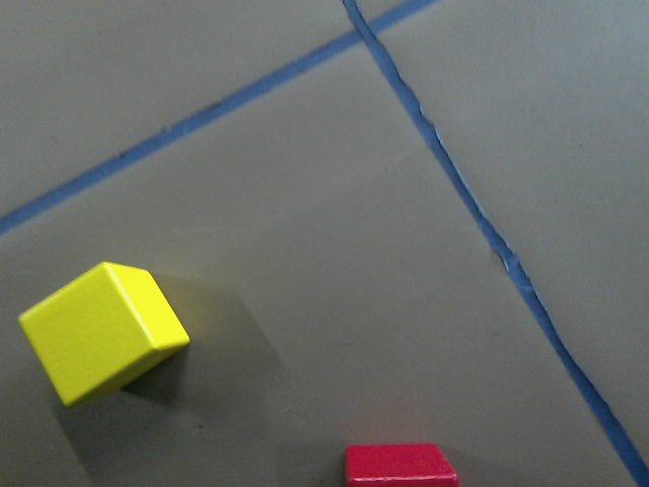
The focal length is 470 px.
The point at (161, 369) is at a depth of 26 centimetres.
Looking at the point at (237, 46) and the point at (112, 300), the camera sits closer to the point at (112, 300).
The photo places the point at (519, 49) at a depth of 28 centimetres.
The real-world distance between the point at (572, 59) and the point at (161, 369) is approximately 30 centimetres.
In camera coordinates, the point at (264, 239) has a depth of 27 centimetres.
